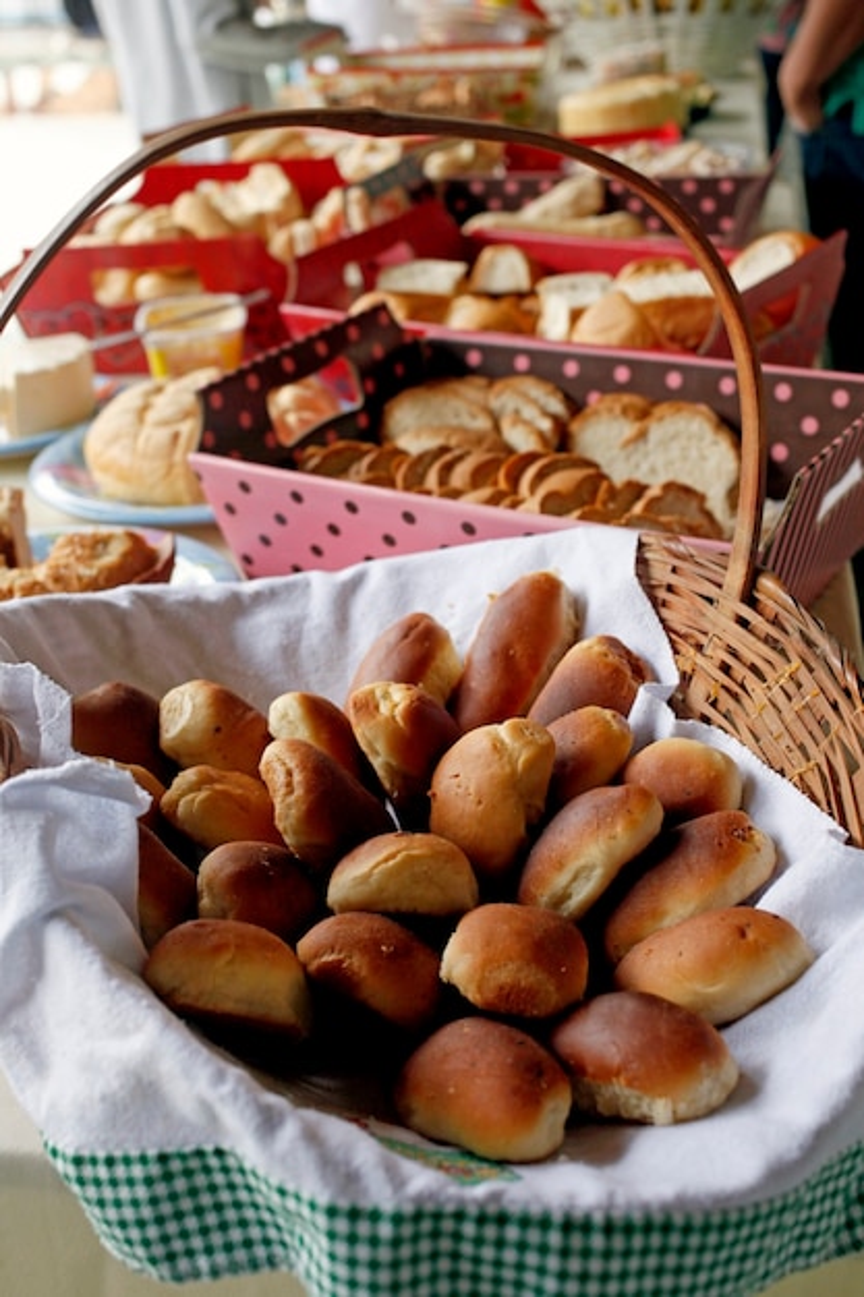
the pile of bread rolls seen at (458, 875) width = 340 millimetres
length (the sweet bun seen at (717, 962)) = 84 millimetres
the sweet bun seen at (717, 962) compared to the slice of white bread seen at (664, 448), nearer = The sweet bun
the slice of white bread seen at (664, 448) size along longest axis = 118 millimetres
